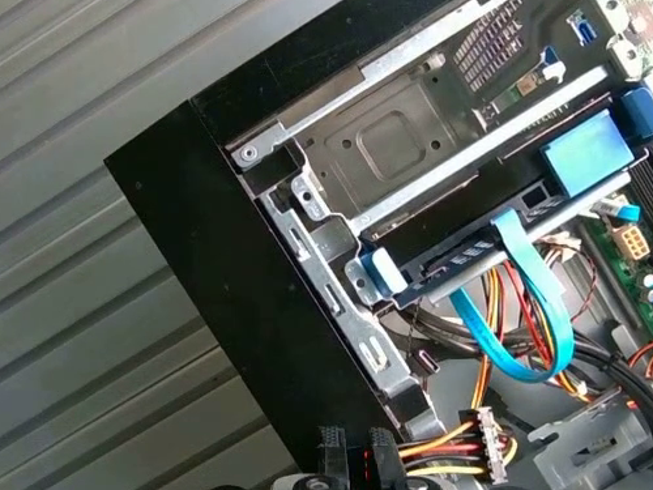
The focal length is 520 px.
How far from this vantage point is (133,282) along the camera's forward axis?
35.0cm

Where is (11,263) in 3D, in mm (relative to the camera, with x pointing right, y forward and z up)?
(-217, 351, -13)

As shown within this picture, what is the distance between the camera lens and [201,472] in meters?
0.353

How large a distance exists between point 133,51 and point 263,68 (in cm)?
22.1

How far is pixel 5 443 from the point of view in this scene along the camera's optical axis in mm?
356

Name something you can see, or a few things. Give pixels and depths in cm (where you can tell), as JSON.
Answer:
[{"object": "disk", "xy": [482, 225], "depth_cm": 18.6}, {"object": "orange-and-yellow cable connector", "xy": [482, 444]}]

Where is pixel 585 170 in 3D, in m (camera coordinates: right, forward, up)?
(0.091, 0.181, 0.026)

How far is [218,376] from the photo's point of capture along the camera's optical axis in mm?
351

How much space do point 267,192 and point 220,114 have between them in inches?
1.15

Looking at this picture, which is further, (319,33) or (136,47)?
(136,47)

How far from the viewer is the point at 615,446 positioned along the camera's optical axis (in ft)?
0.924

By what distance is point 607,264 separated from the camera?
1.074ft

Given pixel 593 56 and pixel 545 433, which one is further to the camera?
pixel 545 433

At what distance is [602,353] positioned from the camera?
11.26 inches

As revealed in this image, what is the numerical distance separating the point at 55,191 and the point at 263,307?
0.250 metres

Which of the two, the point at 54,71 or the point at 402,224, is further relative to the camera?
the point at 54,71

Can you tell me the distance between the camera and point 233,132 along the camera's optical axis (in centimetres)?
16.7

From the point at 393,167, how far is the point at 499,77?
0.290 feet
